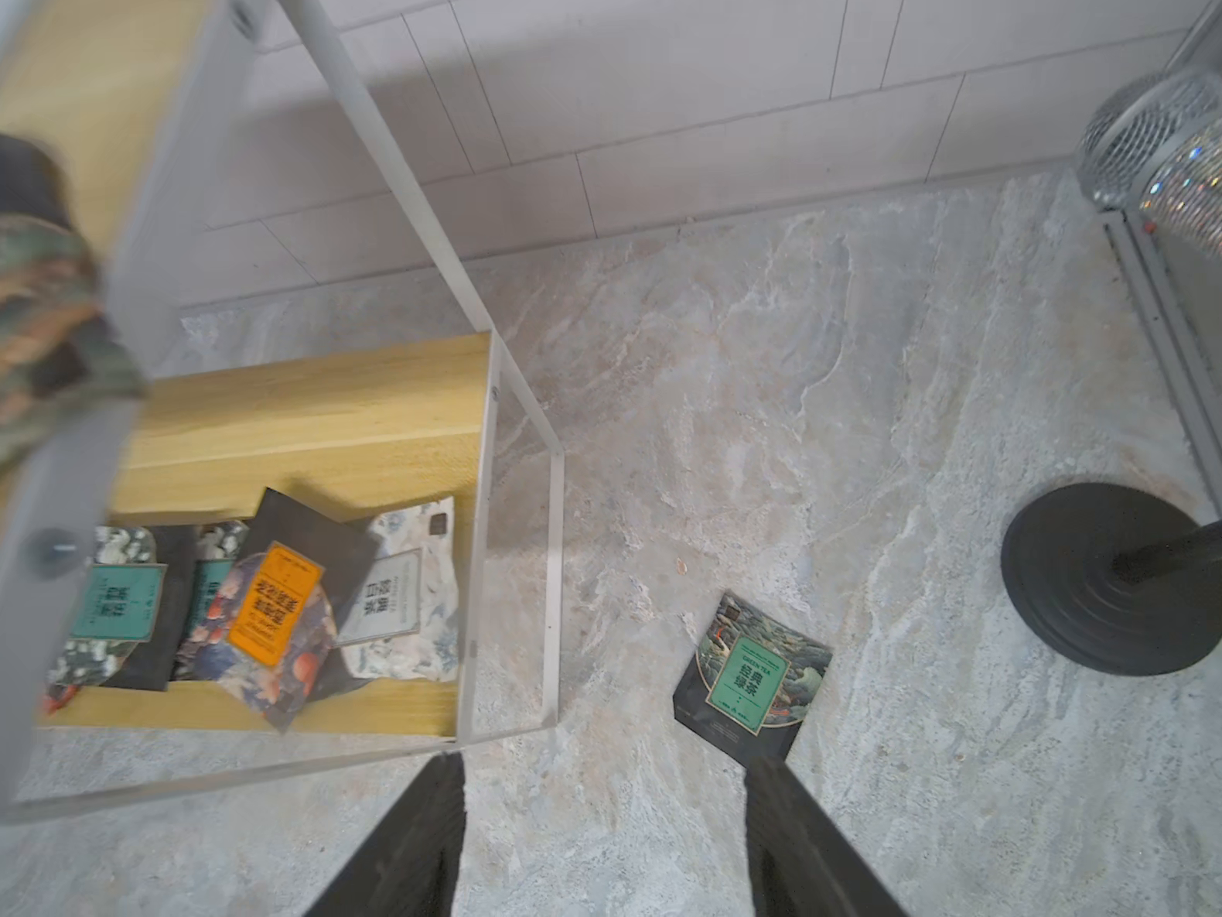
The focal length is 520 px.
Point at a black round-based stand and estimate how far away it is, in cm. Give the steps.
Position in the image: (1128, 628)
Endpoints: (1088, 665), (1145, 493)
Size in the image = √((1145 − 1088)² + (665 − 493)²) = 181 px
Actual size ≈ 11.0 cm
Distance = focal length × actual size / size in the image = 520 × 11.0 / 181 = 31.6 cm
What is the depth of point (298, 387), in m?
0.318
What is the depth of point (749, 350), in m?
0.442
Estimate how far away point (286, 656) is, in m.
0.255
